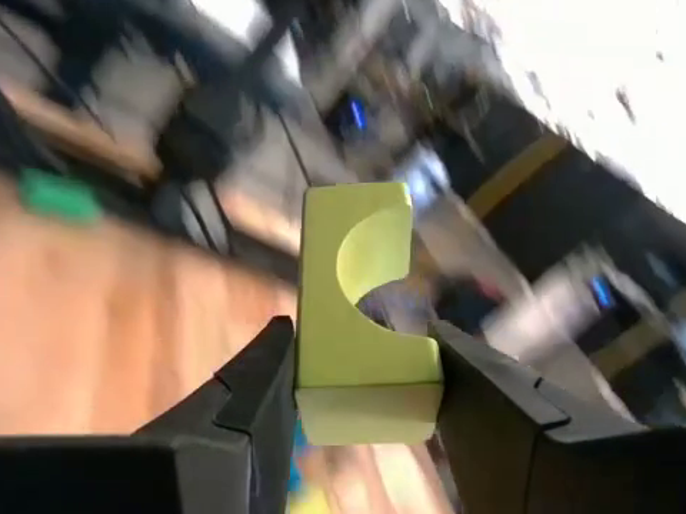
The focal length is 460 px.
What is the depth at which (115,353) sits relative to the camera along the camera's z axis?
38.1cm

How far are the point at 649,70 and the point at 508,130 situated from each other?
3.623 feet

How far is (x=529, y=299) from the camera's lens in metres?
3.672

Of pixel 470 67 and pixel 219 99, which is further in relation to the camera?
pixel 470 67

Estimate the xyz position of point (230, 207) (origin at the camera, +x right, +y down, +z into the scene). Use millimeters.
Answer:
(-168, -74, 690)

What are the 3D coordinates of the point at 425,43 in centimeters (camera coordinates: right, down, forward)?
(73.7, -192.4, 420.0)

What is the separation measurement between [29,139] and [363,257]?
17.45 inches

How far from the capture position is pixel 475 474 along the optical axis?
0.256 ft

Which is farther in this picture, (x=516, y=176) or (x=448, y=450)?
(x=516, y=176)

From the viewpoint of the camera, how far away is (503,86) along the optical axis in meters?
4.042

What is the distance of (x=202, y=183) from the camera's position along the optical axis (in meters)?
0.513

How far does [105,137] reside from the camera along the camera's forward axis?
0.586m

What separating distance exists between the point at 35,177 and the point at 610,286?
3.580 m

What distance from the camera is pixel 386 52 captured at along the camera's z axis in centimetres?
428.3

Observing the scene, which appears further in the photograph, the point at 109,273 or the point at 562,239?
the point at 562,239

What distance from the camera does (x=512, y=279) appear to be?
386.1cm

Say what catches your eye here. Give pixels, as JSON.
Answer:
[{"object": "round notch", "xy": [356, 306]}]

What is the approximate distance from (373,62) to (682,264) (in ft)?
9.689
